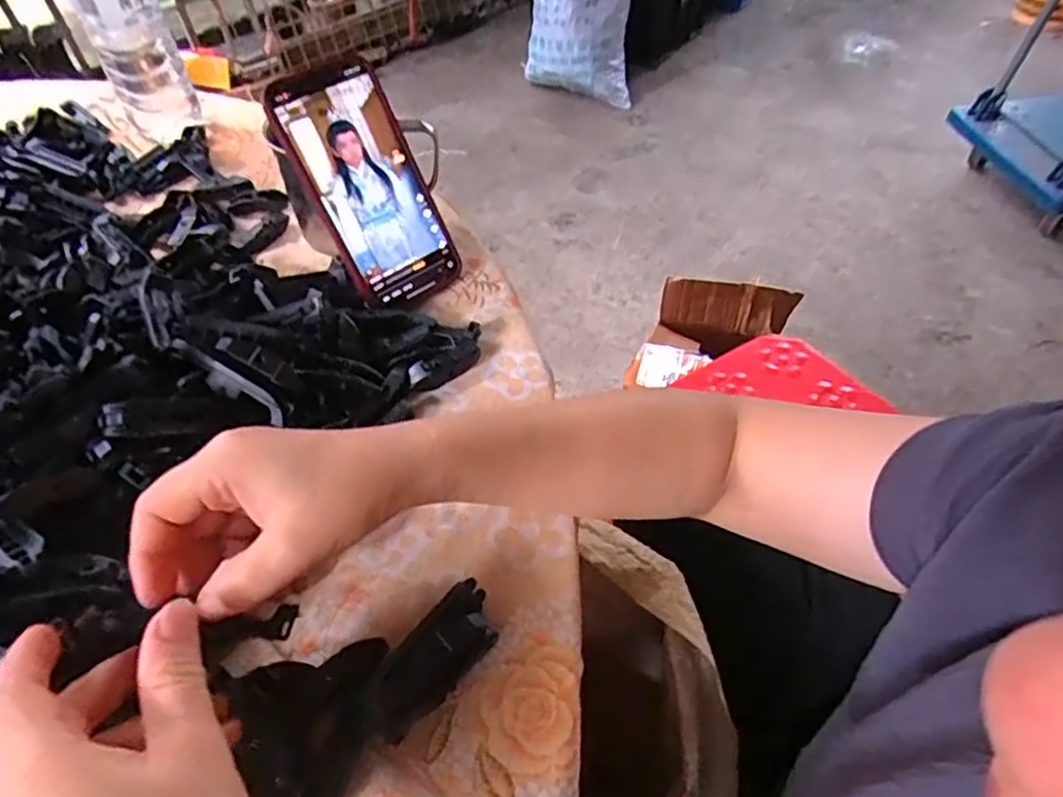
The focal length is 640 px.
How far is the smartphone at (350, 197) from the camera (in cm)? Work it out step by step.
Opposite edges: (306, 71), (420, 298)
Actual span across the view ≈ 17.7 cm
Span in the image = √((420 − 306)² + (298 − 71)²) = 254 px
Distance = focal length × actual span ÷ span in the image = 640 × 17.7 ÷ 254 = 44.6 cm
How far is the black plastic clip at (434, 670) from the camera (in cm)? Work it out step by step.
Opposite edges: (484, 603), (374, 721)
Actual span across the view ≈ 7.4 cm
Span in the image = √((484 − 374)² + (721 − 603)²) = 161 px
Distance = focal length × actual span ÷ span in the image = 640 × 7.4 ÷ 161 = 29.4 cm
